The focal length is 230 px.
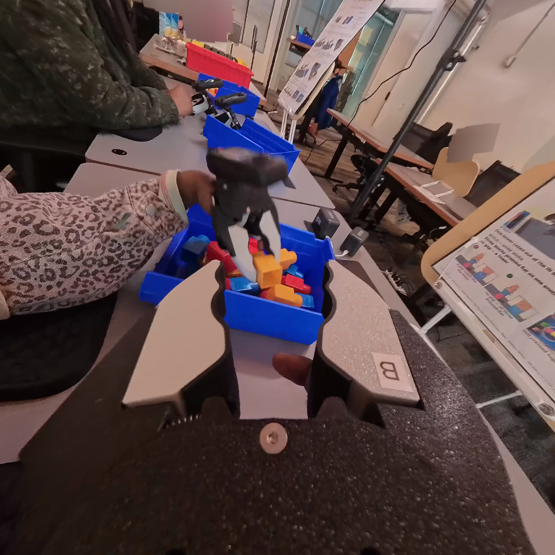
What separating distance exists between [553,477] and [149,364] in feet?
7.022

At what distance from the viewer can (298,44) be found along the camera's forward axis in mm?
3462

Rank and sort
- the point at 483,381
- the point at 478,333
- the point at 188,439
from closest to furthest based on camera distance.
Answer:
the point at 188,439
the point at 478,333
the point at 483,381

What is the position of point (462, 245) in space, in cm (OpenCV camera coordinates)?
(30.8, -5.4, 38.8)

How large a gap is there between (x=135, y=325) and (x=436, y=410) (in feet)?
0.313

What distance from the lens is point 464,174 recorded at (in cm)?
155.3

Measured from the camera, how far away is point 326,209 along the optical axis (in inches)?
27.31

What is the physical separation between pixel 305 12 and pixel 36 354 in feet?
23.295

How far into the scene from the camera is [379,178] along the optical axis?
0.756 meters

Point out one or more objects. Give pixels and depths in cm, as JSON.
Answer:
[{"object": "grey table", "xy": [264, 378], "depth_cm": 34.9}]

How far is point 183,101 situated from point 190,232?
69.7 cm

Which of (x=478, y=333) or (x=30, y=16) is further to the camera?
(x=30, y=16)

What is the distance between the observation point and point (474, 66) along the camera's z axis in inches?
158.97

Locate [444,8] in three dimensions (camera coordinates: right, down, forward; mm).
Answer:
(2840, -4584, 3968)

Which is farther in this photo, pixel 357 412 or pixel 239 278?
pixel 239 278

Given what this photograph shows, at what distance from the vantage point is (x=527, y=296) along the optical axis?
1.023 feet

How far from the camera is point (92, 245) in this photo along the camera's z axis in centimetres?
28.1

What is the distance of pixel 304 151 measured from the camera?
3915mm
